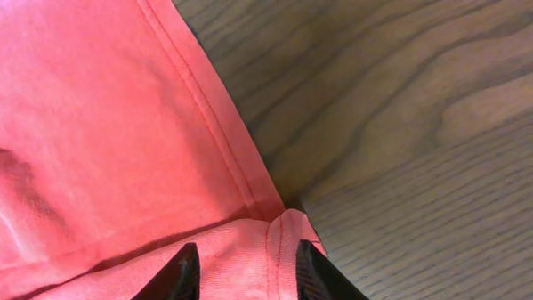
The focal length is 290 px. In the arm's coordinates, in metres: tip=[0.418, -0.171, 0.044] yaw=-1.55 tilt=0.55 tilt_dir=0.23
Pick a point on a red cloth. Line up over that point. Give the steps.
Red cloth: at (115, 170)
Spot straight below the gripper: (257, 241)
Gap right in the image ≈ -0.079 m
Gap up in the image ≈ 0.035 m
Image right, in the arm's axes = (cos(yaw), sin(yaw)) = (cos(-1.55), sin(-1.55)) = (0.021, -1.000)
Image up, in the arm's axes = (-sin(yaw), cos(yaw)) = (1.000, 0.021)
Move = gap right × image right + gap up × image up = -0.079 × (0.021, -1.000) + 0.035 × (1.000, 0.021) = (0.033, 0.080) m
Goal = tip + move = (0.418, -0.171) + (0.033, 0.080) = (0.451, -0.091) m
Length of the move = √(0.033² + 0.080²) = 0.087 m
Lined up before the move (within 0.02 m)? 0.087 ≥ 0.02, so no
